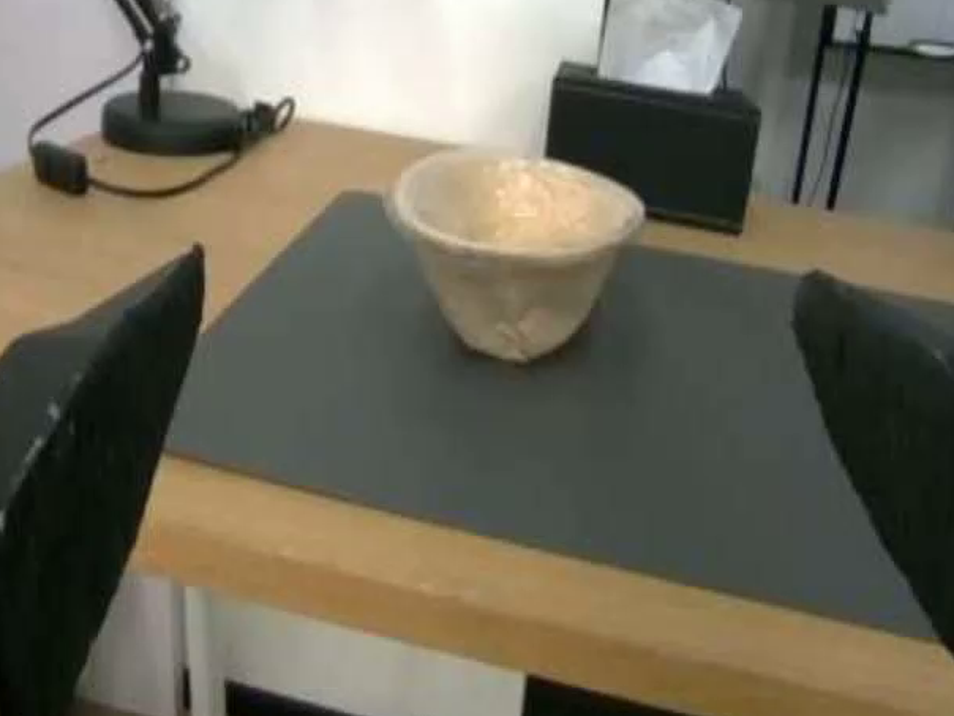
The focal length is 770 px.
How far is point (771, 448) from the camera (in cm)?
41.9
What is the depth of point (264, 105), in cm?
89.1
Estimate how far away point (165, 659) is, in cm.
125.5
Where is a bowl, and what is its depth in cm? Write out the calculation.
Pixel: (499, 258)
Edges: (398, 181), (597, 296)
Size in the image = √((597 − 398)² + (296 − 181)²) = 230 px
Real size ≈ 13.4 cm
Distance = focal length × real size ÷ size in the image = 770 × 13.4 ÷ 230 = 44.9 cm
